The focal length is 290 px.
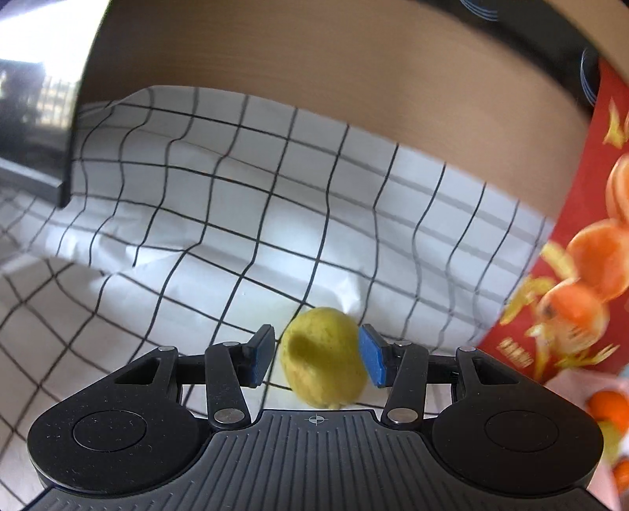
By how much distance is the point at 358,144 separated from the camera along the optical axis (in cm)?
24.2

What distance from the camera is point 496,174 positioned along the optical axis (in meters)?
0.24

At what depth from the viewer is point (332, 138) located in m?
0.24

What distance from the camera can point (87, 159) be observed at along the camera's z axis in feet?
0.67

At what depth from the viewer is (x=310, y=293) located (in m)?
0.21

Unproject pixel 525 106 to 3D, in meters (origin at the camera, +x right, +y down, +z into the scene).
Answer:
(0.203, -0.147, 0.201)

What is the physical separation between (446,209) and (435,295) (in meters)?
0.08

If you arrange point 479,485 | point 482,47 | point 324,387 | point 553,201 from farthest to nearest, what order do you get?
point 553,201 → point 482,47 → point 324,387 → point 479,485

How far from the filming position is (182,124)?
9.16 inches

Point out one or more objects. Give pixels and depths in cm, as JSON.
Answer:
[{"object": "yellow-green fruit", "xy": [324, 358], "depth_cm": 16.4}]

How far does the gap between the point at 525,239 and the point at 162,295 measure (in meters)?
0.34

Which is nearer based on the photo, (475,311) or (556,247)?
(556,247)

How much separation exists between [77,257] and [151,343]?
0.329ft

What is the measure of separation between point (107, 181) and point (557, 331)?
17.62 inches

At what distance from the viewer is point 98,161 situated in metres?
0.20

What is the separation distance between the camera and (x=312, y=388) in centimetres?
16.3

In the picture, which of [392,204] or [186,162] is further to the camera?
[392,204]

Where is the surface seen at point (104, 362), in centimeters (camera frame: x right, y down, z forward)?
(-14.1, 6.9, 15.0)
